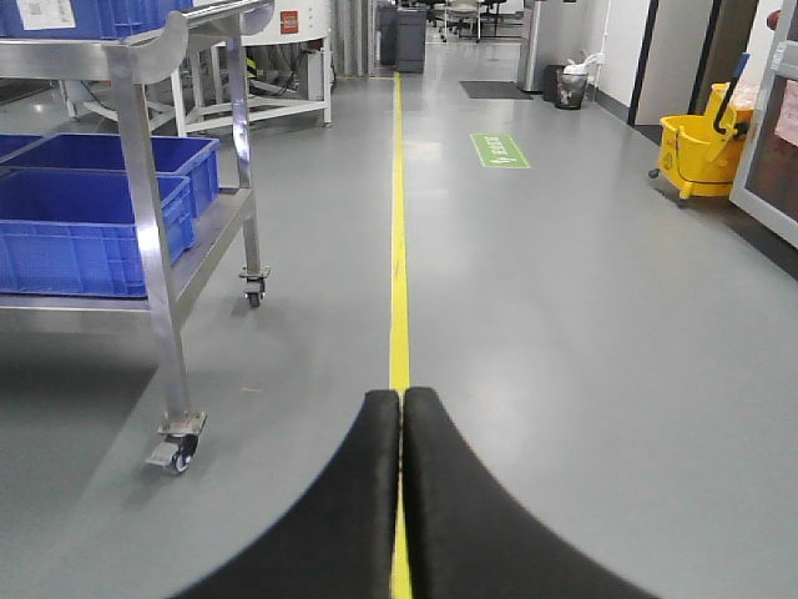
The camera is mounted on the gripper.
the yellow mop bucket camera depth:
283.6 cm
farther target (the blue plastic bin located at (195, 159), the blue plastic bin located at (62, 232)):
the blue plastic bin located at (195, 159)
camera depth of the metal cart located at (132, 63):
100.1 cm
